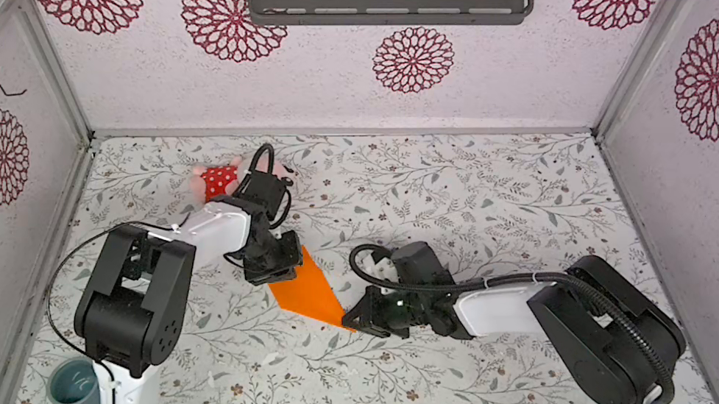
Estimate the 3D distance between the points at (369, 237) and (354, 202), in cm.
9.2
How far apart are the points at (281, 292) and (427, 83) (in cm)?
55.7
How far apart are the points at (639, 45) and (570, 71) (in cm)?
13.3
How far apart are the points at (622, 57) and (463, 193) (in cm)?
43.8
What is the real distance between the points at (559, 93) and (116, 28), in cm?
95.0
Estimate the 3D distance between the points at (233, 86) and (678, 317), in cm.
97.8
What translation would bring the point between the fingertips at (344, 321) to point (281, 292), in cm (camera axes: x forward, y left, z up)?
3.6, 11.2, 4.2
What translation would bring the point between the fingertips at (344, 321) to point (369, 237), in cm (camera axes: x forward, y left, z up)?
11.9, -5.4, 13.4
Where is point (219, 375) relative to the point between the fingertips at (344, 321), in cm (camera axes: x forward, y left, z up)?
-5.5, 20.6, -7.5
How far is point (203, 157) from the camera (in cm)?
119.7
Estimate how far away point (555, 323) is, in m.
0.53
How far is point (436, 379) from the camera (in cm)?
89.0
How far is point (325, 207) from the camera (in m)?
1.11
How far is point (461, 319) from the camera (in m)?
0.71
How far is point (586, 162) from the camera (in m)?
1.19
